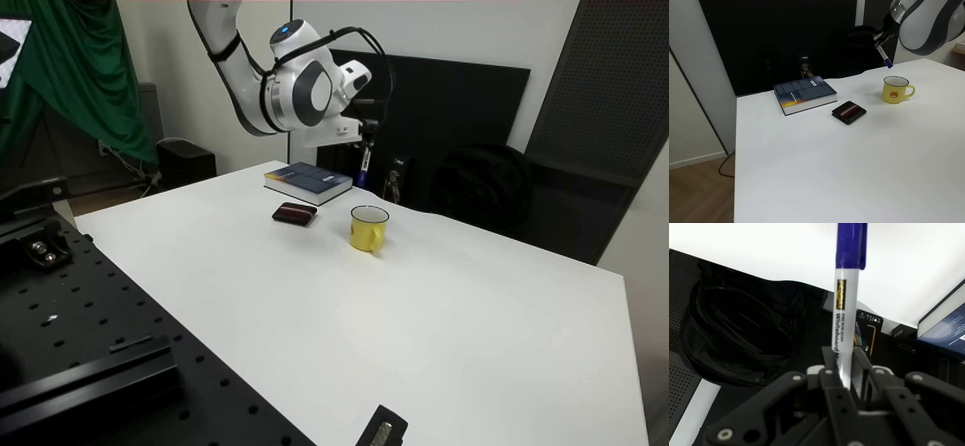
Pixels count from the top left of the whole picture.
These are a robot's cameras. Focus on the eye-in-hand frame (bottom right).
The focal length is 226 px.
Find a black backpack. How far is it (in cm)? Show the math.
Pixel: (742, 325)
Edge pixels: (683, 316), (800, 343)
Apparent span = √((800 - 683)² + (343 - 316)²) = 120 px
Real span ≈ 31.9 cm
Depth = focal length × real span / apparent span = 226 × 31.9 / 120 = 60.1 cm
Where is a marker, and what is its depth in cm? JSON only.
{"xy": [846, 300], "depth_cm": 14.4}
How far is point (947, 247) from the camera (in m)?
0.298
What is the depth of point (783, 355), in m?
0.592
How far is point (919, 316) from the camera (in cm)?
43.1
